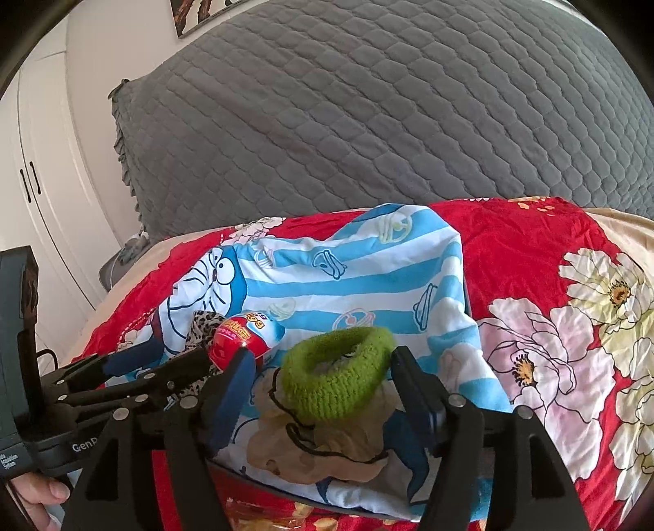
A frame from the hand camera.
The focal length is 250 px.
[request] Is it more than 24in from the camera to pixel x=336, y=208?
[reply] No.
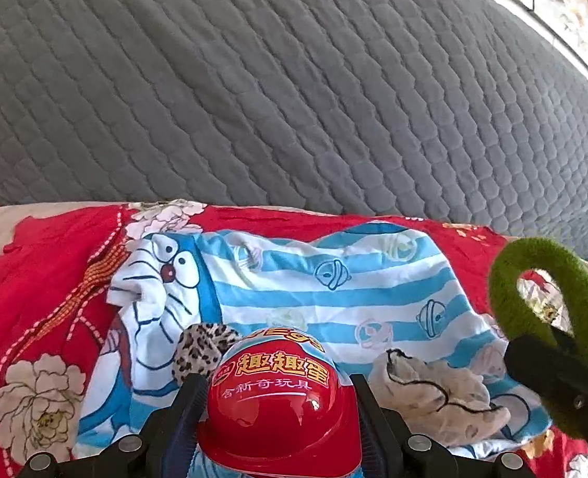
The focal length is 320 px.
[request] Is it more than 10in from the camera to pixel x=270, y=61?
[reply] Yes.
